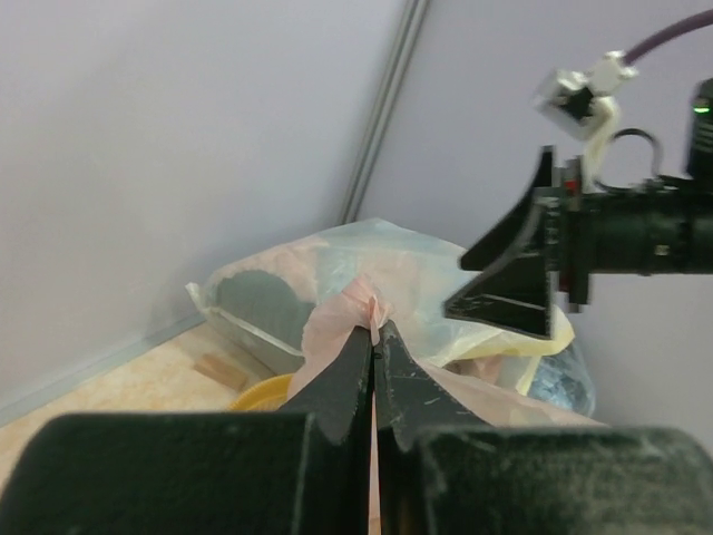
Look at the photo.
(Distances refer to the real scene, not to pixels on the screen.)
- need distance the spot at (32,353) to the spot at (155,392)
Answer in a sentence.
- The direct distance between the spot at (32,353) and the spot at (155,392) works out to 15.7 cm.
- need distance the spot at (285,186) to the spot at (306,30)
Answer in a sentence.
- The direct distance between the spot at (285,186) and the spot at (306,30) works out to 26.2 cm.
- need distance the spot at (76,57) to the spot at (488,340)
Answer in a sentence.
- The direct distance between the spot at (76,57) and the spot at (488,340) works out to 54.7 cm.
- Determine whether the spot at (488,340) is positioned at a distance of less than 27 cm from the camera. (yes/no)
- No
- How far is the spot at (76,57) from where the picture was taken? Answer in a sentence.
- The camera is separated from the spot at (76,57) by 46.9 cm.
